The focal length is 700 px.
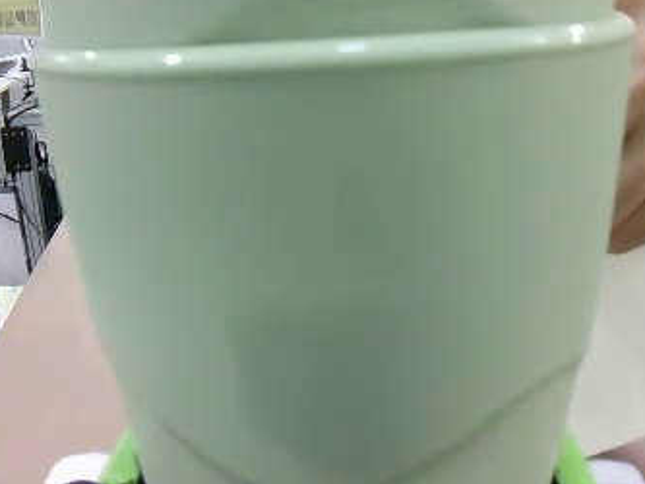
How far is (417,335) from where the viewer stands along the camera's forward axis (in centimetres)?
6.8

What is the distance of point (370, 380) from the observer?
0.229 feet

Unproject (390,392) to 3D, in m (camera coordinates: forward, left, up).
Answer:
(0.071, -0.007, -0.016)

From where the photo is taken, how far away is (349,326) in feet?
0.219

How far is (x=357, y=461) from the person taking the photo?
0.075 meters

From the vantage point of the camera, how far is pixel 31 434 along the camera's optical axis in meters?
0.441

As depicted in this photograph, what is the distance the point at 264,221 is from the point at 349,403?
0.88 inches

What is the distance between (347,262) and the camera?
0.208ft

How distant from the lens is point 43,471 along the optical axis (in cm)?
41.1

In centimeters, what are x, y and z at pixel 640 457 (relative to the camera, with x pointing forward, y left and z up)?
(39.9, -20.2, -14.0)

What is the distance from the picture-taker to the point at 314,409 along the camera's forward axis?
0.235 feet

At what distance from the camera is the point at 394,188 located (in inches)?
2.38

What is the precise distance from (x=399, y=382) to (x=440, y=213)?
1.9 centimetres

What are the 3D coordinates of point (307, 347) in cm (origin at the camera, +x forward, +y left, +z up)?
(6.8, 0.2, -1.0)
